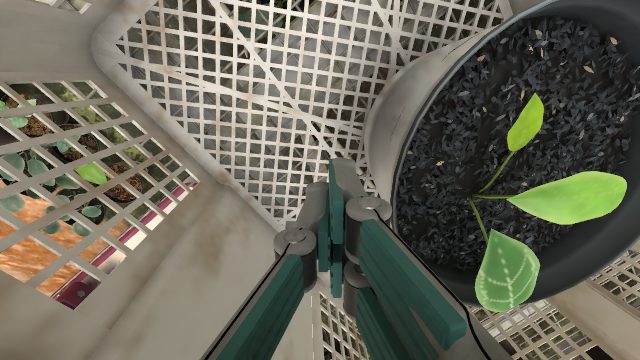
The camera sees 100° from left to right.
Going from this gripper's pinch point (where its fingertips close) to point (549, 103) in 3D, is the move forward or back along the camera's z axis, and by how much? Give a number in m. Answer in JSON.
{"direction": "forward", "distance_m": 0.033}

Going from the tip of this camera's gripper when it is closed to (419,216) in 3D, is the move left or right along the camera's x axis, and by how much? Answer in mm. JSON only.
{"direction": "right", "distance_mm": 63}

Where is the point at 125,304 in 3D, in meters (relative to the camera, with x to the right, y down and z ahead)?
(-0.093, 0.060, 0.129)

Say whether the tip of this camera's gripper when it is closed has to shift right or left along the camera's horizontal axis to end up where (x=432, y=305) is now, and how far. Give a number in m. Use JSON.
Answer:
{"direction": "right", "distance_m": 0.016}

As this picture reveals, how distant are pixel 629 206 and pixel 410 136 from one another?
185 mm

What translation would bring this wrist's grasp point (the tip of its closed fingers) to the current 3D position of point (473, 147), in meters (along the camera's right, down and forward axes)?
(0.092, -0.036, 0.041)

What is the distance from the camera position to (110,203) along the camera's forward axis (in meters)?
0.152

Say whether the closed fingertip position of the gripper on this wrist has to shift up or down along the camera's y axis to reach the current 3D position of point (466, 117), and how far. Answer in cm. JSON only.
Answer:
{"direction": "up", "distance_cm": 5.3}

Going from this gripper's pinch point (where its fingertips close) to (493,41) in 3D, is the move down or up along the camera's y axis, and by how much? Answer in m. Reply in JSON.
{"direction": "up", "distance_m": 0.090}

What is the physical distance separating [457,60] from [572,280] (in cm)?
18.5

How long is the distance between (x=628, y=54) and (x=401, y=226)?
0.549 ft

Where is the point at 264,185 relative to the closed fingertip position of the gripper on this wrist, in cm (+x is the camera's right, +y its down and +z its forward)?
(-6.0, -1.0, 13.8)

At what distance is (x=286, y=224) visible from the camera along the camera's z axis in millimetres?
287

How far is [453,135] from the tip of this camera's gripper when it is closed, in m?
0.091

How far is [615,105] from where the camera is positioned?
171 millimetres

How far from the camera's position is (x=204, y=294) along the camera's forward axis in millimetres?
163

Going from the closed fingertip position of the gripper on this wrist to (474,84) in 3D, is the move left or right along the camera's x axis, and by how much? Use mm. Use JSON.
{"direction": "right", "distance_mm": 85}

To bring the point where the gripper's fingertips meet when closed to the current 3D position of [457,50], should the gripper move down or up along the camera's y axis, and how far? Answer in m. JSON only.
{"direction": "up", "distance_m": 0.085}

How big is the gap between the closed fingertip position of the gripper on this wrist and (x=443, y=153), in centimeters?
9.1

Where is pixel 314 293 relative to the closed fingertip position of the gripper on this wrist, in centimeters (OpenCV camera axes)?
(-1.1, 10.4, 15.2)
